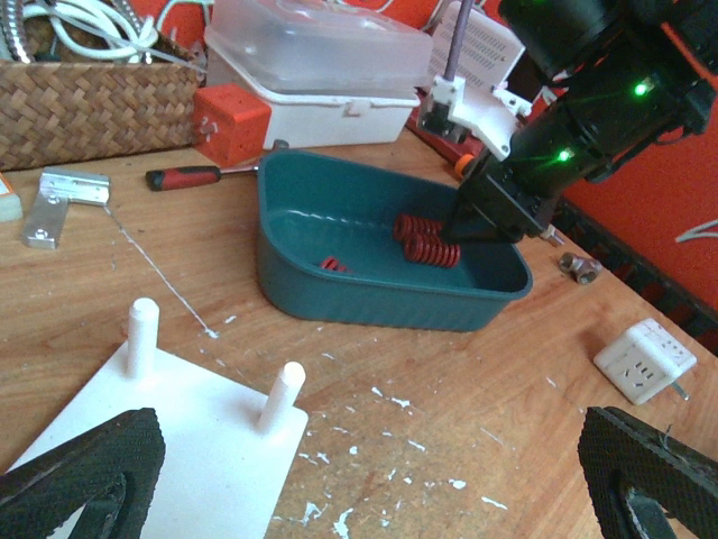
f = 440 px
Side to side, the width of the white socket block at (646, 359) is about 7.1 cm.
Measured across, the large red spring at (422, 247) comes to 2.9 cm.
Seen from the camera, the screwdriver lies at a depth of 39.5 cm.
